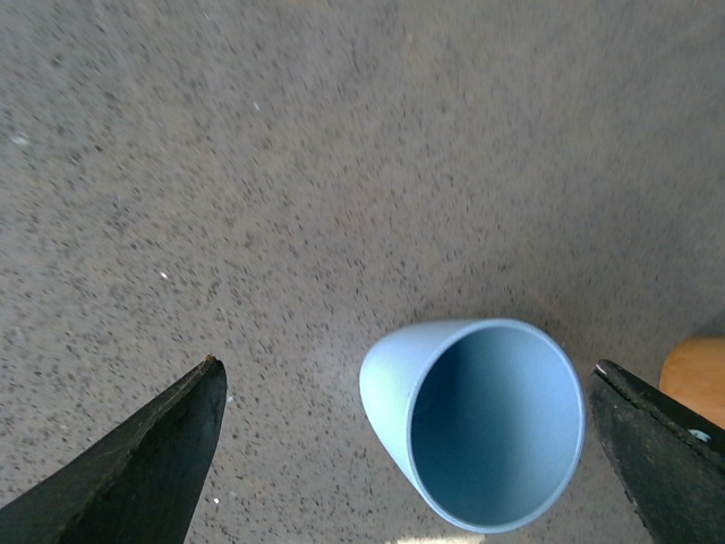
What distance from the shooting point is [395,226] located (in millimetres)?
262

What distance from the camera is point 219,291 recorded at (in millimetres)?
233

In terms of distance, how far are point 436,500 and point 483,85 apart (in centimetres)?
24.2

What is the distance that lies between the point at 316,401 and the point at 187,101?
0.17 metres

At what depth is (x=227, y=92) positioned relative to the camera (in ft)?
0.79

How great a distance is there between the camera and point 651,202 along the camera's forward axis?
0.32 metres

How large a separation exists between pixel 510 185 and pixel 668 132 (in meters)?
0.15

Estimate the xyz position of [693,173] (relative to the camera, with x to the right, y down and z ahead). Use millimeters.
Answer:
(246, -77, 332)

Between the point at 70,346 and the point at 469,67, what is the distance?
0.896 feet

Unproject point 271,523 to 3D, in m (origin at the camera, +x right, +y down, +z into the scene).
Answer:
(-0.048, 0.128, 0.234)

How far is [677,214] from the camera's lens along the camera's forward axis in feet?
1.07

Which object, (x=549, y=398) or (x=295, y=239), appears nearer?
(x=549, y=398)

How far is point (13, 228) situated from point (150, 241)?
0.195 feet

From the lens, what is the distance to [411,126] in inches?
10.59

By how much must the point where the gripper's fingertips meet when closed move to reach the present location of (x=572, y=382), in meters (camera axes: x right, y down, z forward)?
(0.069, 0.017, 0.065)

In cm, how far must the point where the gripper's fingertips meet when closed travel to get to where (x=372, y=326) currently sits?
15.3

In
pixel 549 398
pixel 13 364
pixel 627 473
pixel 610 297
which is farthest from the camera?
pixel 610 297

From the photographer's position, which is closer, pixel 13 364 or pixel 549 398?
pixel 549 398

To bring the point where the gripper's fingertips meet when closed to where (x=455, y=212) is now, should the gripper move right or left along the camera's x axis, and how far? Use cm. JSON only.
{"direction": "right", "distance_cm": 4.8}

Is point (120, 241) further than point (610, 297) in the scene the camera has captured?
No

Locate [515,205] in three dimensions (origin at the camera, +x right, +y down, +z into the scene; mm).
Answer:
(98, -46, 286)

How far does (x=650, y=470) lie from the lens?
8.2 centimetres

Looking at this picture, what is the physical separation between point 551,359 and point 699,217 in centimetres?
25.2

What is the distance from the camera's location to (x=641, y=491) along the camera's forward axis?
0.08 metres

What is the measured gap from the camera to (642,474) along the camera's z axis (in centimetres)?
8.4

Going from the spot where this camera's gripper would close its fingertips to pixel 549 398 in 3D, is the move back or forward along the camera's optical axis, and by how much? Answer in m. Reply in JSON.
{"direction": "forward", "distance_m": 0.078}

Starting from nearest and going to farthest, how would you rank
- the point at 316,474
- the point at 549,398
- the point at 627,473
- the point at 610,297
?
the point at 627,473 < the point at 549,398 < the point at 316,474 < the point at 610,297
